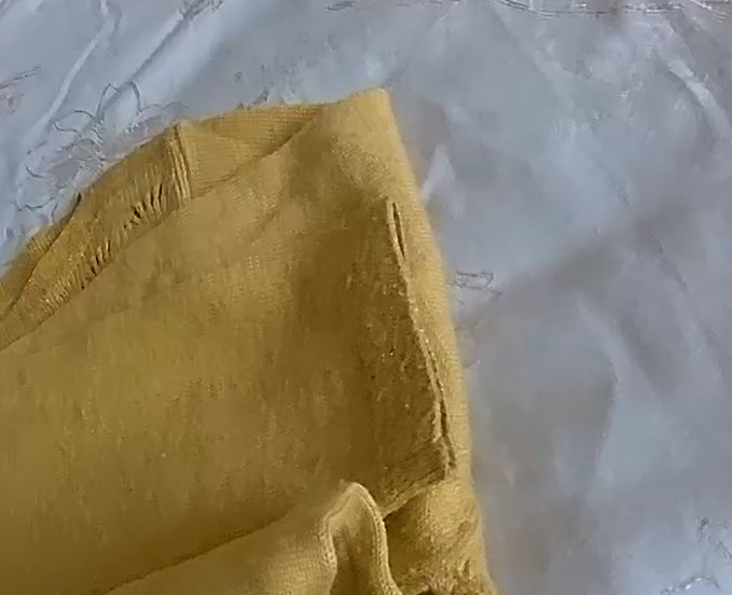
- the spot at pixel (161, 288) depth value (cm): 23.8
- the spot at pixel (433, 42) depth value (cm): 25.4
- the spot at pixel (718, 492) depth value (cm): 15.6
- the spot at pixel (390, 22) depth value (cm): 26.6
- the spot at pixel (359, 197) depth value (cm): 22.7
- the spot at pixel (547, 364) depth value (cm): 18.8
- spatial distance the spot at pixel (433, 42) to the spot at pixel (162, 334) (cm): 12.8
